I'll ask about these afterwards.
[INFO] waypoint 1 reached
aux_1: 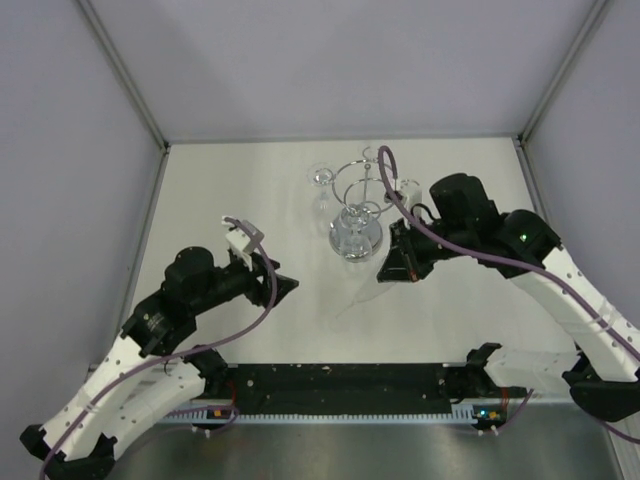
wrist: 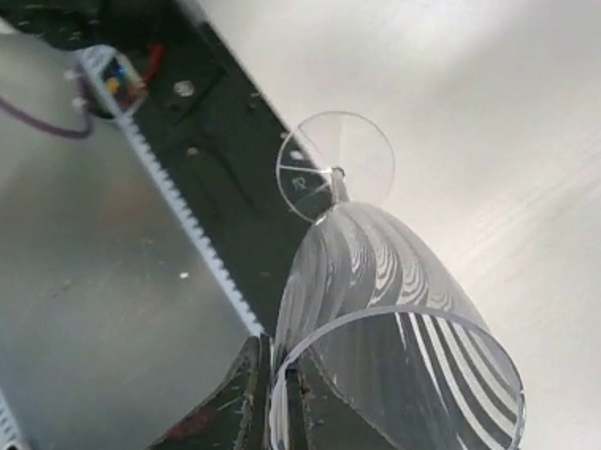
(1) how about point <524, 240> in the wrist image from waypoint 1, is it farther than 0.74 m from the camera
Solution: Nope
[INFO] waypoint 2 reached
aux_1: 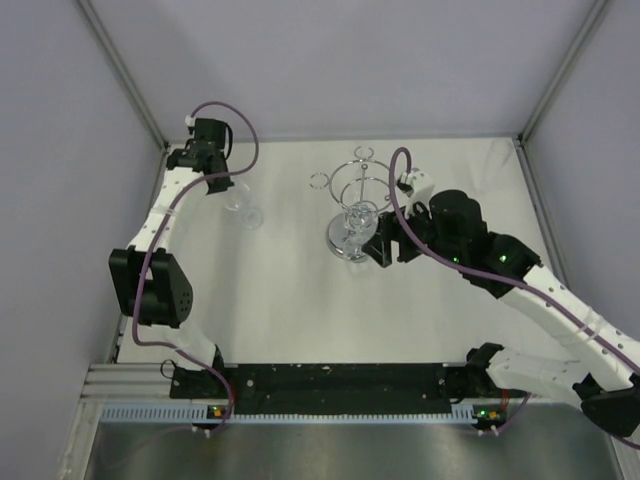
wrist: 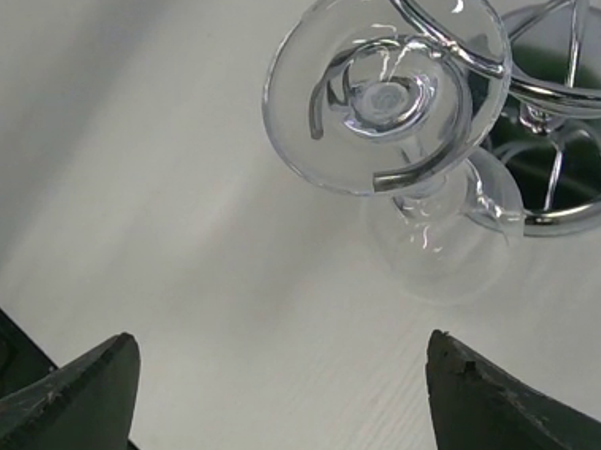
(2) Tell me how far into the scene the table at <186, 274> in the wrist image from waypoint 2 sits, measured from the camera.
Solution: Around 0.460 m
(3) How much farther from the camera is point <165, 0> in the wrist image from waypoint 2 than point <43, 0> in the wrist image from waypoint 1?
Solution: 0.098 m
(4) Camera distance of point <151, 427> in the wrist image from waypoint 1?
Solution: Around 0.573 m
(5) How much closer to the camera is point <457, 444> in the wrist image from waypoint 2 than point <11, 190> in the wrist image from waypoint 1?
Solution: 0.551 m
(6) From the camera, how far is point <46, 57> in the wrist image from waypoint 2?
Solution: Around 0.555 m
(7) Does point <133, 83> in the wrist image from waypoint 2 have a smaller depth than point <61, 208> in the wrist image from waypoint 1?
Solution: Yep
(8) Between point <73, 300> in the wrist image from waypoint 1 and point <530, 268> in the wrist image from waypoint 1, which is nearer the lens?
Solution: Point <530, 268> in the wrist image from waypoint 1
